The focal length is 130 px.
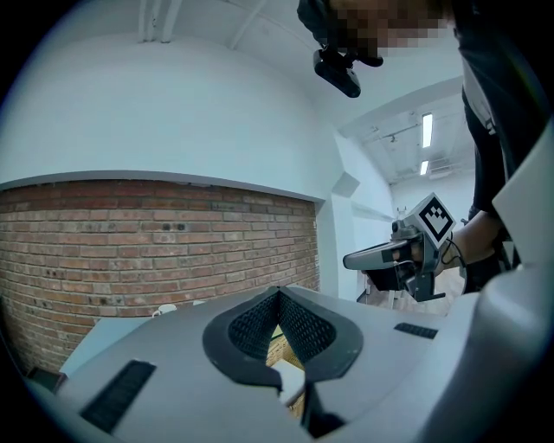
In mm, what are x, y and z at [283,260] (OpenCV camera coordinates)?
(56, 268, 933)

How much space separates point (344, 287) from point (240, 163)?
130.4 centimetres

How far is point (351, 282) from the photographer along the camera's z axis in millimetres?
1137

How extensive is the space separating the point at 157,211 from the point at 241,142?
1.931ft

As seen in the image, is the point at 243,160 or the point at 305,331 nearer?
the point at 305,331

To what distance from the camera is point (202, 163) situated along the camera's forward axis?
54.9 cm

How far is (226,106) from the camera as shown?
0.644 metres

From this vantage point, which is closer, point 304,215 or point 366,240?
point 304,215

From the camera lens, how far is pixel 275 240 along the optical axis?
91.1 centimetres

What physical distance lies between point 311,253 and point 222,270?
2.485 feet

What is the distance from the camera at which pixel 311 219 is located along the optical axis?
1171 millimetres

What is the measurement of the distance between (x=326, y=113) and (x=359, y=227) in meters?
1.633

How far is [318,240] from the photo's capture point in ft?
3.869

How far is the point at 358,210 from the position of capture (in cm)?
187.9

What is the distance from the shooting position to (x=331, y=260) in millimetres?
1067

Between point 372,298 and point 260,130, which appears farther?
point 372,298

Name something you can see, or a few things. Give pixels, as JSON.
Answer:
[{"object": "tissues", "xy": [290, 377]}]

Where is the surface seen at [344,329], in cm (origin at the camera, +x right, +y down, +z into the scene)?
(3.6, 5.5, 5.3)
